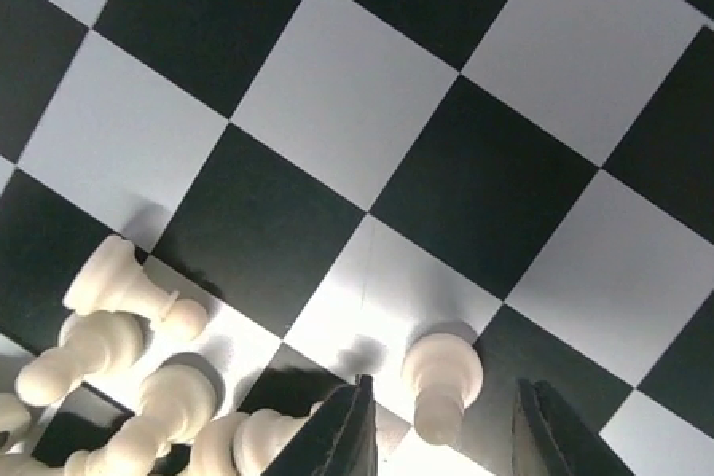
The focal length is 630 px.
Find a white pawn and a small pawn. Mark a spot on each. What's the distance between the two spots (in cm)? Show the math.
White pawn: at (440, 371), depth ~ 11.5 cm
Small pawn: at (104, 343), depth ~ 11.7 cm
Gap across the image ~ 6.4 cm
Depth gap = 11.7 - 11.5 = 0.2 cm
Distance = sqrt(gap across the image**2 + depth gap**2) = sqrt(6.4**2 + 0.2**2) = 6.4 cm
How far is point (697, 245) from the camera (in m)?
0.12
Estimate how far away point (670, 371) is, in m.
0.12
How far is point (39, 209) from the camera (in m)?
0.12
